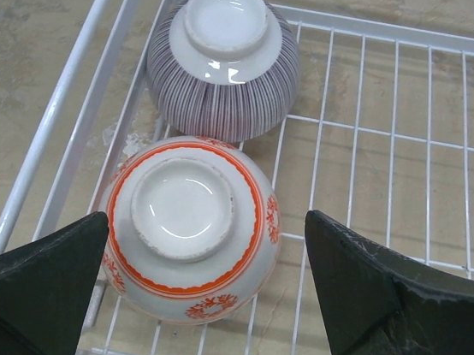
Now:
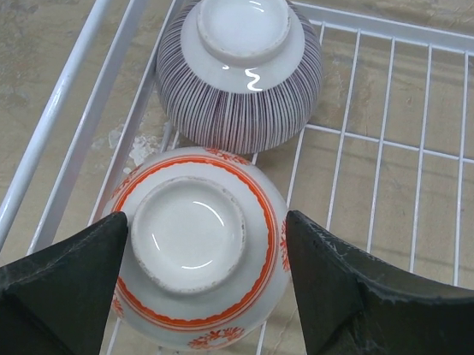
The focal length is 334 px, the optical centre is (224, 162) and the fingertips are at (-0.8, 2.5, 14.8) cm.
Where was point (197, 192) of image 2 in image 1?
[189, 171]
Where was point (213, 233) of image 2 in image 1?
[205, 206]
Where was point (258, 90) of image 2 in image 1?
[242, 82]
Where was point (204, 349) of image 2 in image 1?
[200, 320]
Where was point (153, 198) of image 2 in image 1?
[150, 177]
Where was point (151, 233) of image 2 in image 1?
[148, 207]
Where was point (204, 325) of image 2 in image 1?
[199, 292]
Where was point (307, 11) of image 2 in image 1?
[284, 12]
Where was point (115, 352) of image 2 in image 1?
[116, 336]
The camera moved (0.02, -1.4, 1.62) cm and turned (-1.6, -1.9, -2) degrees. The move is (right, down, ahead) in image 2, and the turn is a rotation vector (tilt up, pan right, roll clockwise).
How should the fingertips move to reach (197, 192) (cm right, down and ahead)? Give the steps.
In image 1: (189, 171)
Lens distortion: small
With the camera's turn undone = (189, 171) rotated by (1.6, 1.9, 2) degrees = (200, 161)
Disparity in y = 161 - 192 = -31 px
Pixels from centre = 161 - 162 = -1 px
Depth = (focal length × move down - pixels from centre × move ahead) / disparity = (334 × (-1.4) - (-1) × 1.62) / (-31) = (-467.6 - (-1.62)) / (-31) = -465.98 / (-31) = 15.0 cm
Right of the camera = (x - centre x) × depth / focal length = (197 - 224) × 15.0 / 334 = -1.2 cm
Down from the camera = (y - centre y) × depth / focal length = (192 - 162) × 15.0 / 334 = 1.3 cm
From the fingertips = (right, down, depth) - fingertips = (-1.2, 1.3, 15.0) - (-0.8, 2.5, 14.8) = (-0.4, -1.2, 0.2) cm
Is that point where the fingertips would close? maybe
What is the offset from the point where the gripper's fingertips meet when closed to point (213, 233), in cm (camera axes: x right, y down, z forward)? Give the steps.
In image 1: (205, 206)
Lens distortion: small
With the camera's turn undone = (205, 206) rotated by (1.6, 1.9, 2) degrees = (215, 196)
Disparity in y = 196 - 233 = -37 px
Pixels from centre = 196 - 162 = 34 px
Depth = (focal length × move down - pixels from centre × move ahead) / disparity = (334 × (-1.4) - 34 × 1.62) / (-37) = (-467.6 - 55.08) / (-37) = -522.68 / (-37) = 14.1 cm
Right of the camera = (x - centre x) × depth / focal length = (213 - 224) × 14.1 / 334 = -0.5 cm
Down from the camera = (y - centre y) × depth / focal length = (233 - 162) × 14.1 / 334 = 3.0 cm
From the fingertips = (right, down, depth) - fingertips = (-0.5, 3.0, 14.1) - (-0.8, 2.5, 14.8) = (0.3, 0.5, -0.7) cm
Is that point where the fingertips would close? yes
